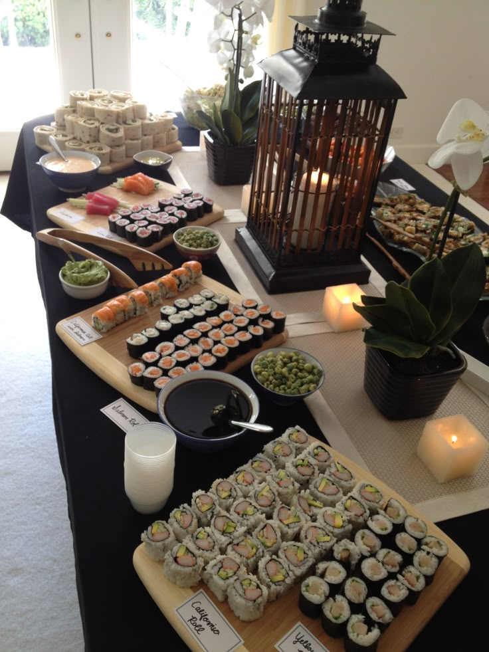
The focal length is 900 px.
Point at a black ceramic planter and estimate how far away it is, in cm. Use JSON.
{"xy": [407, 387], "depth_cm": 140.7}
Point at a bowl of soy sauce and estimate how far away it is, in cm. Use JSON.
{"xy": [202, 406], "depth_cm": 136.6}
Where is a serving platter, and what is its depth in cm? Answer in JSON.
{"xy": [115, 345], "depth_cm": 152.8}
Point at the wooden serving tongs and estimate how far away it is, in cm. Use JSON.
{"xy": [116, 248], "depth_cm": 174.1}
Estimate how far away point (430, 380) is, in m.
1.39
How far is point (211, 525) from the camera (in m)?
1.22
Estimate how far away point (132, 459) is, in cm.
122.0
